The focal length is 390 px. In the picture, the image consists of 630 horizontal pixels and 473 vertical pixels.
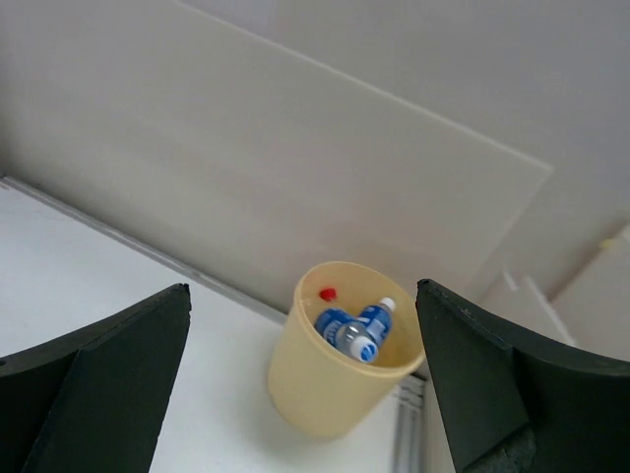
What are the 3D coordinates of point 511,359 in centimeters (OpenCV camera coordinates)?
(3.9, 2.4, 7.7)

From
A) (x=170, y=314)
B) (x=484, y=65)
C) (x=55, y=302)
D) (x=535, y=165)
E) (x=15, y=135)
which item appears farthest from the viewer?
(x=15, y=135)

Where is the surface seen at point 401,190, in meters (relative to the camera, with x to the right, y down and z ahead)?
(0.156, -0.090, 0.722)

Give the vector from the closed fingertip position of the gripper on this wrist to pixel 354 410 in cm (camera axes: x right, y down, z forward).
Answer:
(6.7, 25.7, 47.8)

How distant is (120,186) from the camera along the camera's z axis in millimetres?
899

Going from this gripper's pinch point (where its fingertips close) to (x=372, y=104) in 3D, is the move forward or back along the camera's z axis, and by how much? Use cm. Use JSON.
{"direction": "forward", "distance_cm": 51.7}

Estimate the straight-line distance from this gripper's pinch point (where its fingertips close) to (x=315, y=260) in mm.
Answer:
699

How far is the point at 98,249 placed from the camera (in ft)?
2.817

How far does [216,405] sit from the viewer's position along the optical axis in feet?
2.236

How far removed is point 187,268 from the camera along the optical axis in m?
0.916

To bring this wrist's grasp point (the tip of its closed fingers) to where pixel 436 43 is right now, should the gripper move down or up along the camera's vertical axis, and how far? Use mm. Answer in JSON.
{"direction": "up", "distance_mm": 323}

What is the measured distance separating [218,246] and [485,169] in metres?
0.587

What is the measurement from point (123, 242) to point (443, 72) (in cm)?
76.6

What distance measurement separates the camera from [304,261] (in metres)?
0.856

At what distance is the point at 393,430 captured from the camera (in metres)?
0.770

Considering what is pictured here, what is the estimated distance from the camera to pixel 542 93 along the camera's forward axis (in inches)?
23.35

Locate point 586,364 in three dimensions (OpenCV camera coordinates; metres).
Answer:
(0.048, 0.022, 0.069)

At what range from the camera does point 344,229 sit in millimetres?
792

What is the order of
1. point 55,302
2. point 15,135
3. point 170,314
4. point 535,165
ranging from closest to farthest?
point 170,314
point 535,165
point 55,302
point 15,135

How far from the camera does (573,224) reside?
67.0 centimetres

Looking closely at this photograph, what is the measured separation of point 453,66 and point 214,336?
2.159 feet

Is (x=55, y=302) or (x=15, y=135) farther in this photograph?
(x=15, y=135)

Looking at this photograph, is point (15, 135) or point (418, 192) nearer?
point (418, 192)

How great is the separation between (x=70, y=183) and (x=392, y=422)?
92.0 cm

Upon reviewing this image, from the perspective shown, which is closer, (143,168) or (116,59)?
(116,59)

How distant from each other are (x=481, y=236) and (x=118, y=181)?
0.795 metres

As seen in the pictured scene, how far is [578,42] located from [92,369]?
70.7 centimetres
